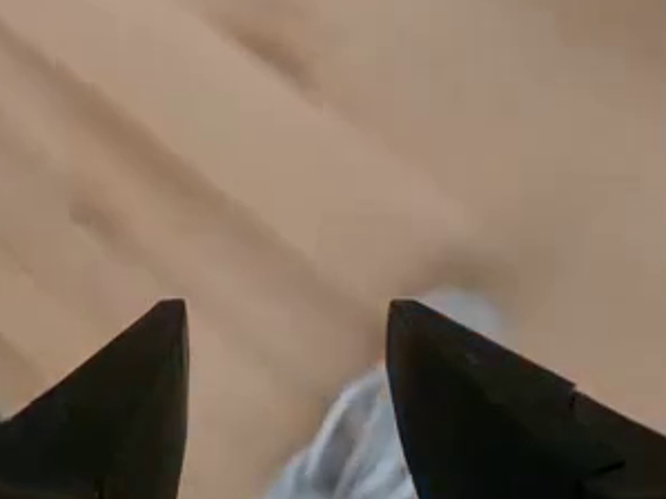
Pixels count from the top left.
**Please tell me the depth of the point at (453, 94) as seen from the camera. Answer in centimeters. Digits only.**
17.4

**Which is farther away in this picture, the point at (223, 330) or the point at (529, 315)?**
point at (223, 330)

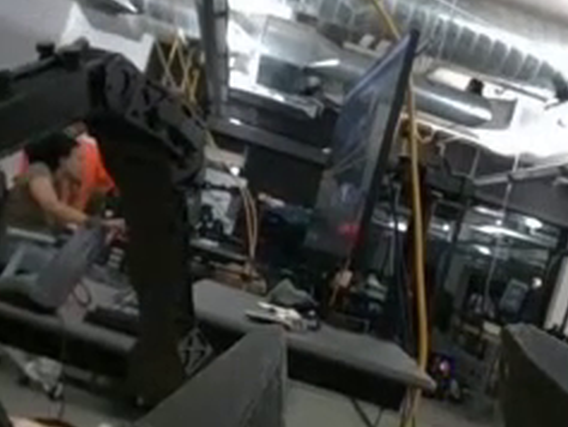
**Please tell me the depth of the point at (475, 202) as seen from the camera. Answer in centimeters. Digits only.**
601.6

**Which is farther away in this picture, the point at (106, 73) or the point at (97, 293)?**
point at (97, 293)

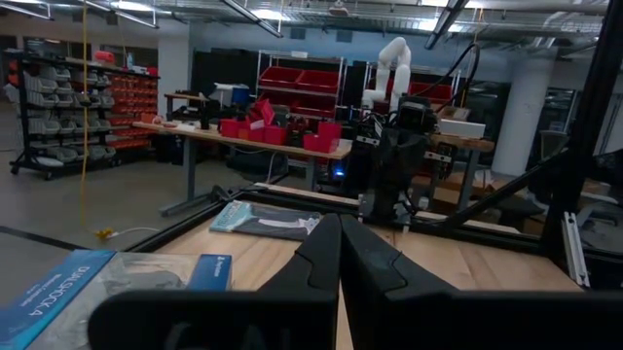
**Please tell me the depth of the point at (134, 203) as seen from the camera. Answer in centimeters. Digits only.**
310.3

